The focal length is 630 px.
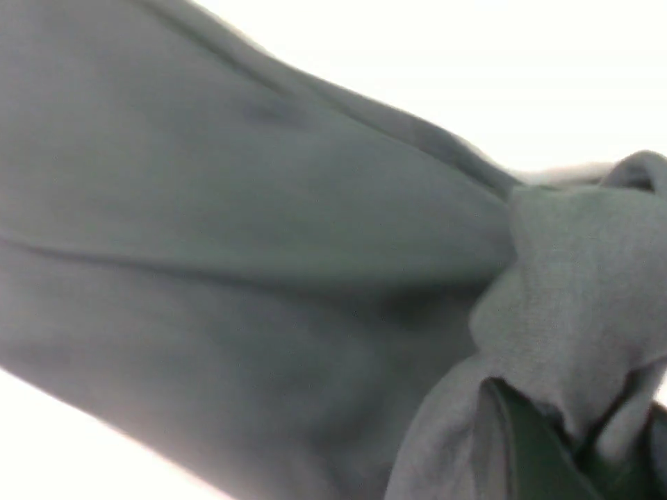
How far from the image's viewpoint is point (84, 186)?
340 millimetres

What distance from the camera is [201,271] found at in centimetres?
33.0

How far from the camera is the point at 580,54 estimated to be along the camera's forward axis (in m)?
0.331

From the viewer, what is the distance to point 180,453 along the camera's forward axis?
325 millimetres

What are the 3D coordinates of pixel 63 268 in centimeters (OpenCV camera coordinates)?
(-14.5, 1.0, 33.7)

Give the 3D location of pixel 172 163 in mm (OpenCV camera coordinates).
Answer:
(-87, -47, 341)

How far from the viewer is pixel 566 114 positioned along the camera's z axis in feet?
1.076

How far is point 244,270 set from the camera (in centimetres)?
32.8

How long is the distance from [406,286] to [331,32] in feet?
0.473

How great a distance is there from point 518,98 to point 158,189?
0.642 ft

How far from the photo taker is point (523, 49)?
1.095 feet

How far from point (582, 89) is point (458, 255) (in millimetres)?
107

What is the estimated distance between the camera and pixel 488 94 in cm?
33.3

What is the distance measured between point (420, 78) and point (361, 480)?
0.211m

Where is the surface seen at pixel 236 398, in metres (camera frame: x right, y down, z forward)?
(-0.050, 0.076, 0.321)

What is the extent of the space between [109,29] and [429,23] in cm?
17.5

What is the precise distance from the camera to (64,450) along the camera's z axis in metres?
0.332

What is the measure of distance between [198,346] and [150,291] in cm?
3.9
